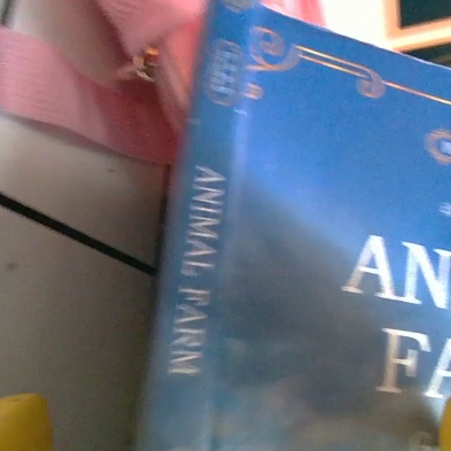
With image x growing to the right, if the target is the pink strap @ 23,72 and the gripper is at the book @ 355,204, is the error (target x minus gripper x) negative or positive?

negative

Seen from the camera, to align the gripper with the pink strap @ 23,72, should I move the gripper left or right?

left

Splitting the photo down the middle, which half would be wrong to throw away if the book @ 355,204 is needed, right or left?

right

